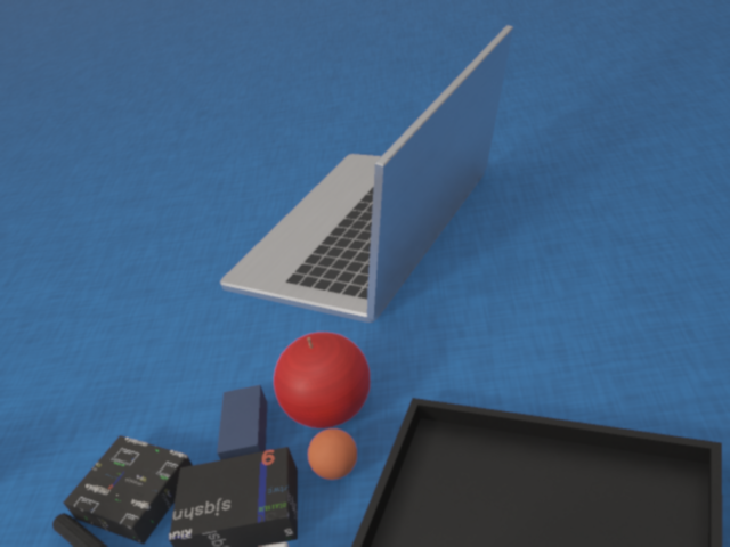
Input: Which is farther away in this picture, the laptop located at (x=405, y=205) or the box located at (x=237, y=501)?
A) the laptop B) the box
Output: A
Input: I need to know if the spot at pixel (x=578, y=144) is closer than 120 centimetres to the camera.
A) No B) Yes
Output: B
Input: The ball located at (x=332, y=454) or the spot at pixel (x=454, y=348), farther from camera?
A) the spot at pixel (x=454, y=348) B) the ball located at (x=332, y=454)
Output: A
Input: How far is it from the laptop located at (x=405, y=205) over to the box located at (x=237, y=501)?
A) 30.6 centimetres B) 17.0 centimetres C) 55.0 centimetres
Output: A
